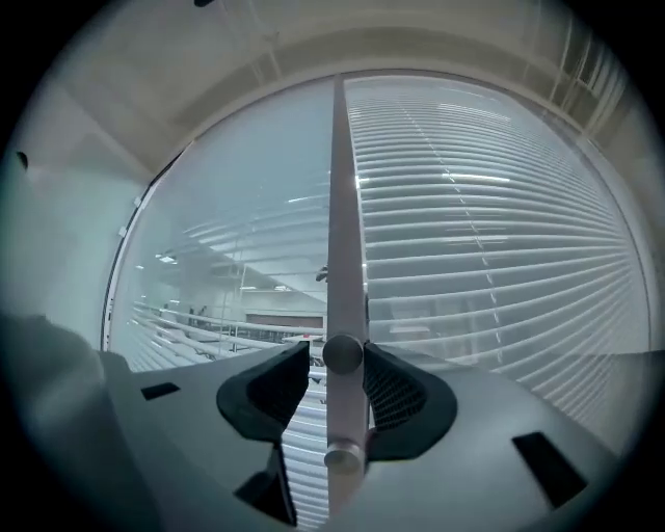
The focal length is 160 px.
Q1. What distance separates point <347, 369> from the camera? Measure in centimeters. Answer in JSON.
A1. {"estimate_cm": 10.5}

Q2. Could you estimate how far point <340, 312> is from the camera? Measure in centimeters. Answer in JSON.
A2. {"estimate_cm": 13.0}

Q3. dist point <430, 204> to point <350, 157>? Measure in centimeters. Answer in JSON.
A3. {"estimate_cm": 12.7}

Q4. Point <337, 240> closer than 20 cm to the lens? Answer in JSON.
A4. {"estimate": true}

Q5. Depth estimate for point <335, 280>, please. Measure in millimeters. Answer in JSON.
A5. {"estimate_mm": 140}

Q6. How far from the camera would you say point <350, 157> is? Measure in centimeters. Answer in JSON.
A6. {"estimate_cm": 19.9}

